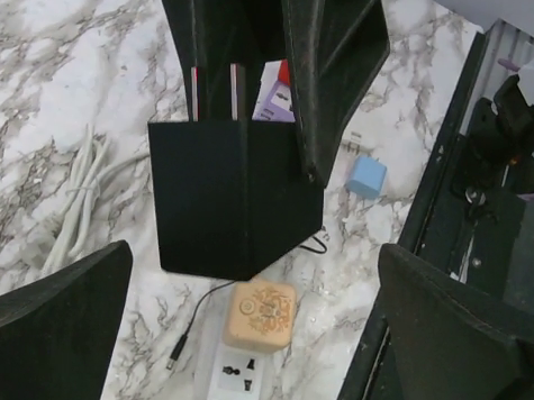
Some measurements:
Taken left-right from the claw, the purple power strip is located 0.4 in right.
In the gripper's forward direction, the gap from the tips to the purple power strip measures 14.4 in.
